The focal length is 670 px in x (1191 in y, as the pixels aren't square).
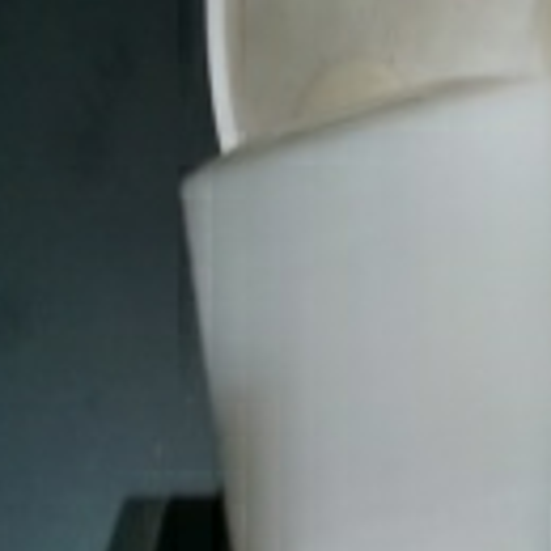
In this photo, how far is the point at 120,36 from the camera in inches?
6.17

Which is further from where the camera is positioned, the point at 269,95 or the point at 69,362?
the point at 69,362

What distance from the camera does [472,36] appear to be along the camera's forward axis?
143 millimetres

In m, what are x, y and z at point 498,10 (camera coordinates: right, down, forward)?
(0.049, -0.033, 0.141)

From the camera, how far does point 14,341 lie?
0.179 metres

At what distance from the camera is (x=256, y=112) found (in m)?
0.140

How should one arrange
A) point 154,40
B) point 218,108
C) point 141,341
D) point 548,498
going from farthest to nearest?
point 141,341 → point 154,40 → point 218,108 → point 548,498

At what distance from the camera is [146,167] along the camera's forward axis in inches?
6.49

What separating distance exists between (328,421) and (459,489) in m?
0.021

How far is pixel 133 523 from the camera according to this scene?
11.5 cm

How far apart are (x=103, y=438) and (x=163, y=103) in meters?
0.056

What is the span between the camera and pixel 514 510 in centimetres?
10.2

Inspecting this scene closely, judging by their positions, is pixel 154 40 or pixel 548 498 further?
pixel 154 40

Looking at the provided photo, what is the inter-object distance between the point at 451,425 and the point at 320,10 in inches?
2.56

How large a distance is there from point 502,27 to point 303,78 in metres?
0.045

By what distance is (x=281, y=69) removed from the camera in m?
0.146

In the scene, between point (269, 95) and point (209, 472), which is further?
point (209, 472)

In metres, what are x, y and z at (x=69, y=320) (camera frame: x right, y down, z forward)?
(-0.051, 0.006, 0.176)

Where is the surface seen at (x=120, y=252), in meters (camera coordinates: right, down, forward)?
(-0.038, -0.003, 0.171)

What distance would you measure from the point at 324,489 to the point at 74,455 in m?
0.103

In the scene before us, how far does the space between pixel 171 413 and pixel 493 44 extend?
9.8cm

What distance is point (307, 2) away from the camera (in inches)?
5.66

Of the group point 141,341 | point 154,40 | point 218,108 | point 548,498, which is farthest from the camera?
point 141,341
